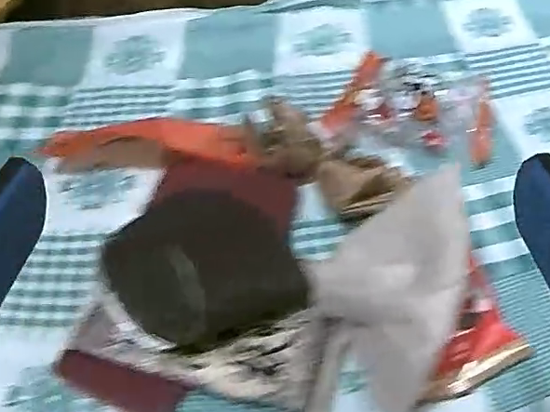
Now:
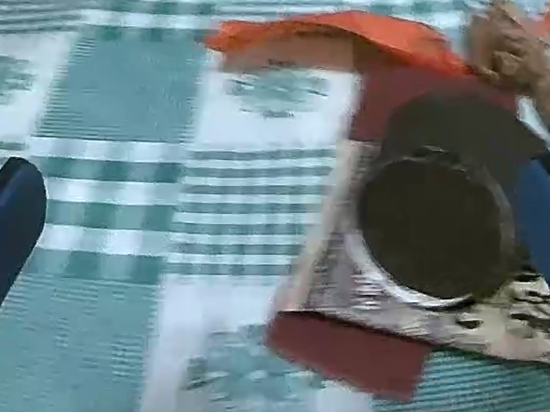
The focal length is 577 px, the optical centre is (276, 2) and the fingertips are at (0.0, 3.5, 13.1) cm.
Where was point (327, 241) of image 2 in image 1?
[95, 301]
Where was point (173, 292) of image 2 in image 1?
[1, 338]
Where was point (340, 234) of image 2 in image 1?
[102, 296]
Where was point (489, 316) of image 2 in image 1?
[215, 361]
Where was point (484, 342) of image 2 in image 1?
[205, 382]
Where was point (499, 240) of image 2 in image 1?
[191, 303]
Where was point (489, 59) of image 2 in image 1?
[265, 153]
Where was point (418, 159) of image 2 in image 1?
[142, 241]
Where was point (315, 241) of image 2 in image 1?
[87, 300]
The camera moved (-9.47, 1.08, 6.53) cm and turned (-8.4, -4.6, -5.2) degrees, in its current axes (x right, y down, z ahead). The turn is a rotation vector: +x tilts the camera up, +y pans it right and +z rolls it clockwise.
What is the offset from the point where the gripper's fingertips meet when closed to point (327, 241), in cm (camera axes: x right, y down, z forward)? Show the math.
Same point in image 1: (95, 301)
Lens distortion: too large to triangulate
Depth ≈ 19.3 cm
Right of the camera ≈ 1.8 cm
Down from the camera ≈ 8.6 cm
Offset = (right, down, depth) − fingertips = (1.8, 8.6, 19.3) − (0.0, 3.5, 13.1) = (1.8, 5.1, 6.2) cm
Between the fingers? no
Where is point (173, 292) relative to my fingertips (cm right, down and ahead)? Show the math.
Same point in image 1: (1, 338)
Lens distortion: too large to triangulate
Depth ≈ 20.1 cm
Right of the camera ≈ -4.0 cm
Down from the camera ≈ 11.3 cm
Offset = (right, down, depth) − fingertips = (-4.0, 11.3, 20.1) − (0.0, 3.5, 13.1) = (-4.0, 7.8, 7.0) cm
Between the fingers? no
